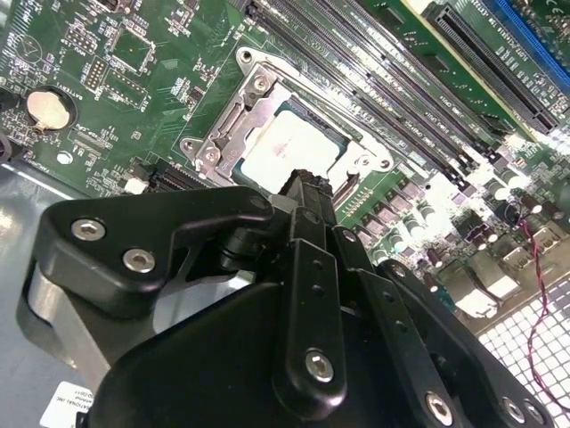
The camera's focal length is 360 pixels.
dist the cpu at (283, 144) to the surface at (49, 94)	0.117 m.
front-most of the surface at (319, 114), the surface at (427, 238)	The surface at (319, 114).
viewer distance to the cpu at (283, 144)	0.184 m.
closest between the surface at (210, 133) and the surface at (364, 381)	The surface at (364, 381).
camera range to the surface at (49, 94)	0.170 m.
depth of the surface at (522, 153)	0.198 m.
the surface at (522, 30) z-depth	0.158 m.
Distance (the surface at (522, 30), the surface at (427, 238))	0.122 m.
